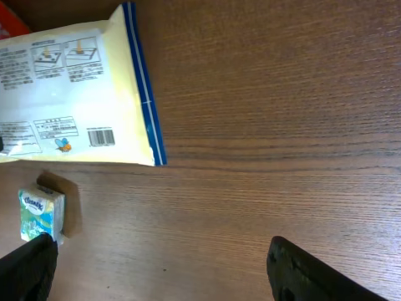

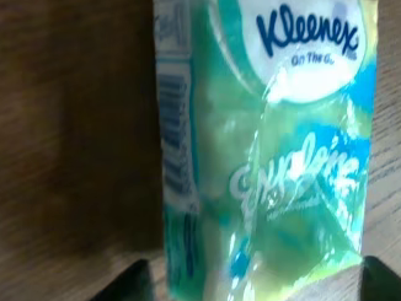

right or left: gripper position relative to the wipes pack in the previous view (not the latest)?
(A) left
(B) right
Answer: B
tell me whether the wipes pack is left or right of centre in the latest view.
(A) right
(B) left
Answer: A
